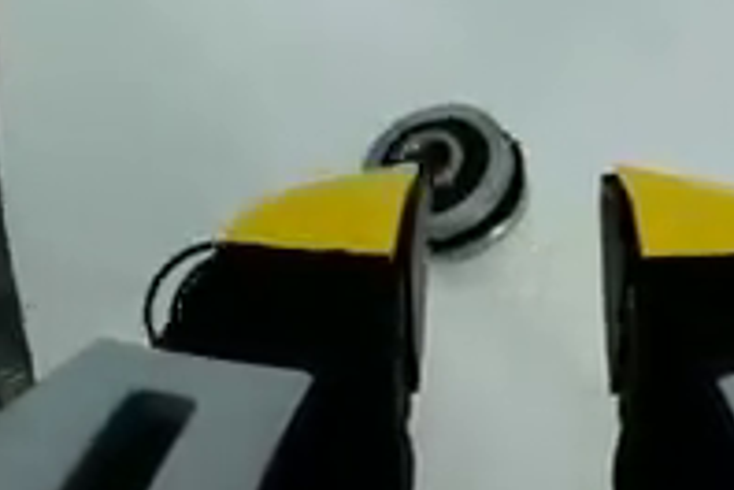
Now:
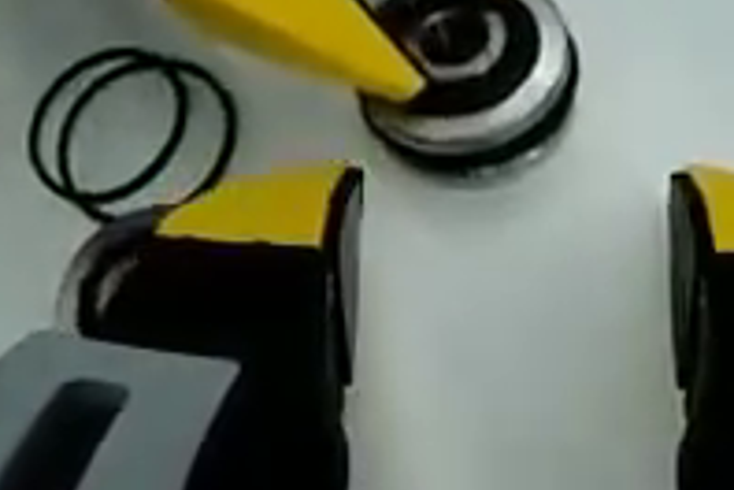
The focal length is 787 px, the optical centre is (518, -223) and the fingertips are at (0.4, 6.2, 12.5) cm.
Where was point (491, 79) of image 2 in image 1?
[455, 184]
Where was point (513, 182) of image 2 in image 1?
[482, 255]
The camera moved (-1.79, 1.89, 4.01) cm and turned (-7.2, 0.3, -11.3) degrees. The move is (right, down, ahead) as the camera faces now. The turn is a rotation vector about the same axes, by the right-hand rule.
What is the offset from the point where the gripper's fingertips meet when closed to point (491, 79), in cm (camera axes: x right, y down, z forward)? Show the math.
Same point in image 1: (455, 184)
Lens distortion: too large to triangulate
Estimated depth ≈ 13.1 cm
Right of the camera ≈ -0.5 cm
Down from the camera ≈ 5.3 cm
From the fingertips = (right, down, depth) − fingertips = (-0.5, 5.3, 13.1) − (0.4, 6.2, 12.5) = (-0.9, -0.9, 0.6) cm
Between the fingers? maybe
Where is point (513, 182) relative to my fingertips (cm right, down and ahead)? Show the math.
Same point in image 1: (482, 255)
Lens distortion: too large to triangulate
Estimated depth ≈ 13.4 cm
Right of the camera ≈ -0.1 cm
Down from the camera ≈ 7.6 cm
From the fingertips = (right, down, depth) − fingertips = (-0.1, 7.6, 13.4) − (0.4, 6.2, 12.5) = (-0.5, 1.4, 0.9) cm
Between the fingers? maybe
